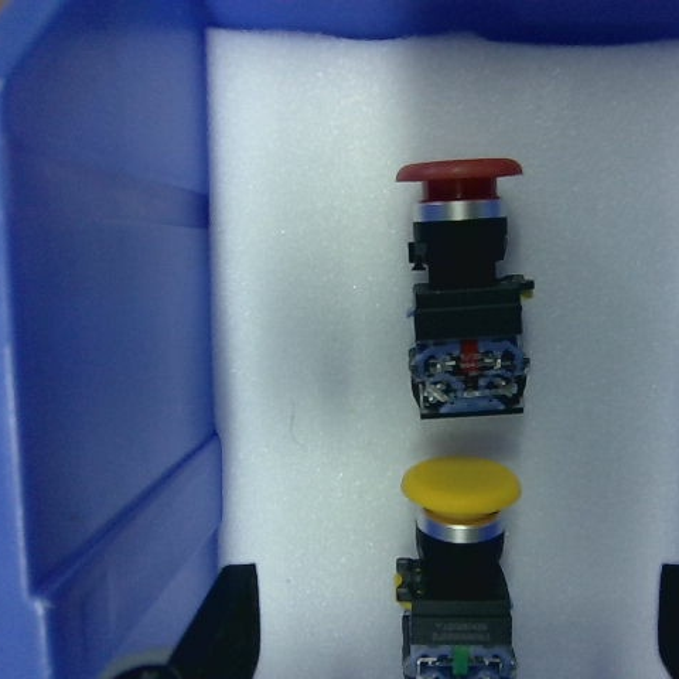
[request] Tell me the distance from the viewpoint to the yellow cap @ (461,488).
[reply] 8.2 in
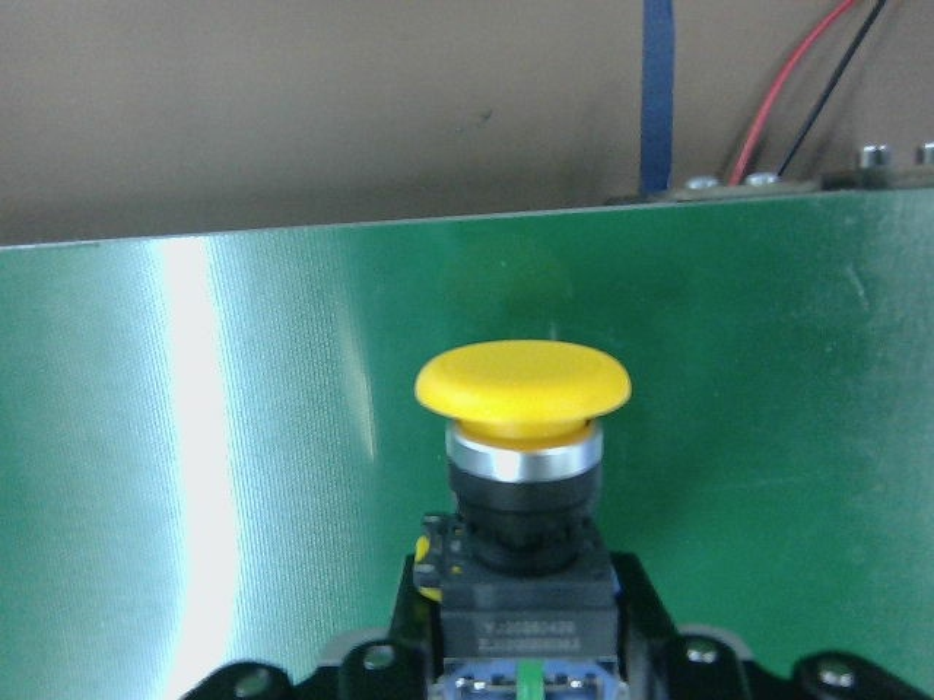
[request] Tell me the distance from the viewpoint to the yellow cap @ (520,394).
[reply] 5.1 in
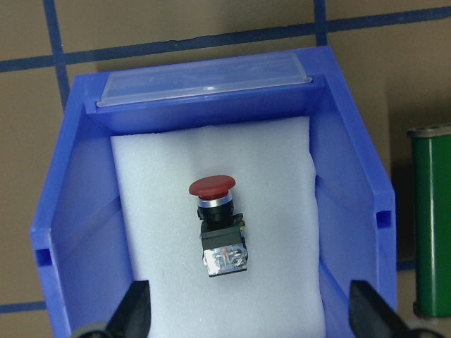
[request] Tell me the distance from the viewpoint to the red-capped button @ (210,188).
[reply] 9.8 in
